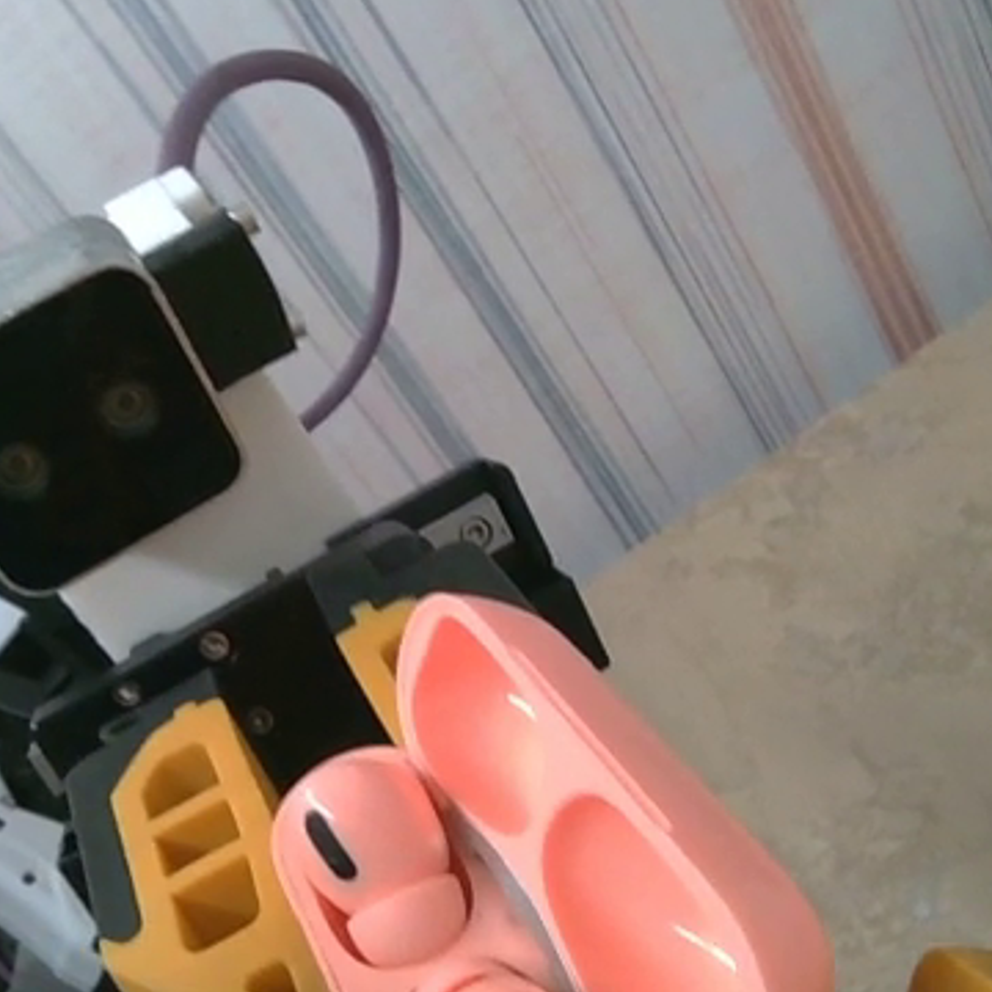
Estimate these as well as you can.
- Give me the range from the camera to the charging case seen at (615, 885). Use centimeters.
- 9.3 cm
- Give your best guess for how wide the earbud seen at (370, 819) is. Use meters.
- 0.014 m
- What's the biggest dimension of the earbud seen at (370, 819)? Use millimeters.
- 21 mm
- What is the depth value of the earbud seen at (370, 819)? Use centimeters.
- 10.8 cm
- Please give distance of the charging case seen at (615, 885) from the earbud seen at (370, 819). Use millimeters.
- 26 mm
